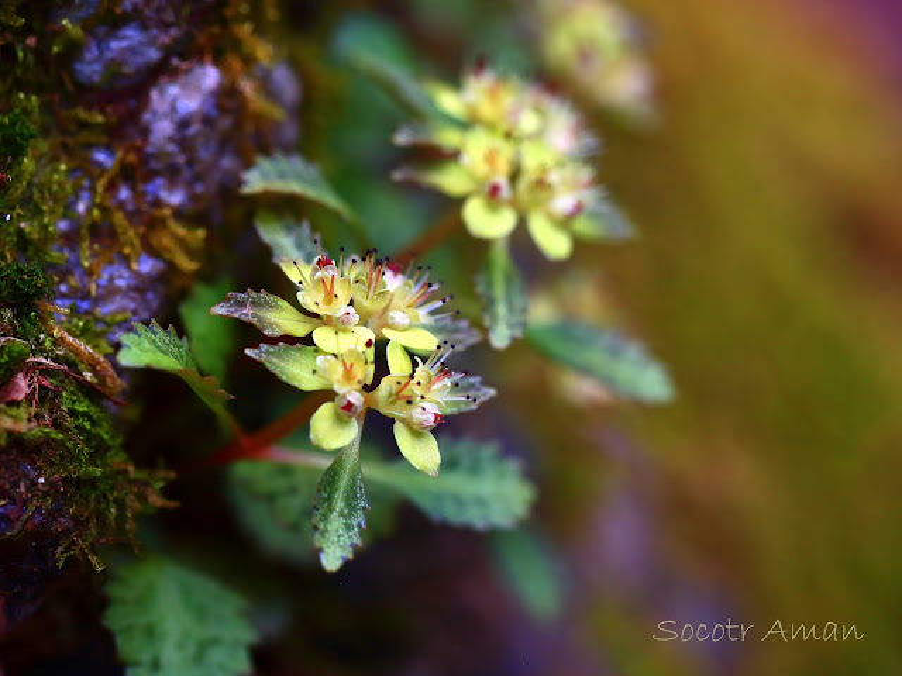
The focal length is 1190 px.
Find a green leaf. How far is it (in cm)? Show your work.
Position in the image: (462, 486)
Edge pixels: (364, 472), (534, 496)
Size in the image = sqrt((534 - 364)^2 + (496 - 472)^2) = 172 px
Actual size ≈ 1.2 cm
Depth = focal length * actual size / size in the image = 1190 * 1.2 / 172 = 8.3 cm
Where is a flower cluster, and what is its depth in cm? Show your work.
Position in the image: (353, 344)
Edge pixels: (231, 293), (460, 411)
Size in the image = sqrt((460 - 231)^2 + (411 - 293)^2) = 258 px
Actual size ≈ 1.5 cm
Depth = focal length * actual size / size in the image = 1190 * 1.5 / 258 = 6.9 cm
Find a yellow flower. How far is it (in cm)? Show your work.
Position in the image: (516, 162)
Edge pixels: (429, 89), (623, 235)
Size in the image = sqrt((623 - 429)^2 + (235 - 89)^2) = 243 px
Actual size ≈ 1.7 cm
Depth = focal length * actual size / size in the image = 1190 * 1.7 / 243 = 8.3 cm
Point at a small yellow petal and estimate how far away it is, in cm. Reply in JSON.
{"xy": [488, 217], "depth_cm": 8.0}
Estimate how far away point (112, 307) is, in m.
0.076
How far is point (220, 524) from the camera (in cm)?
9.1
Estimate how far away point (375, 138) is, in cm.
11.0
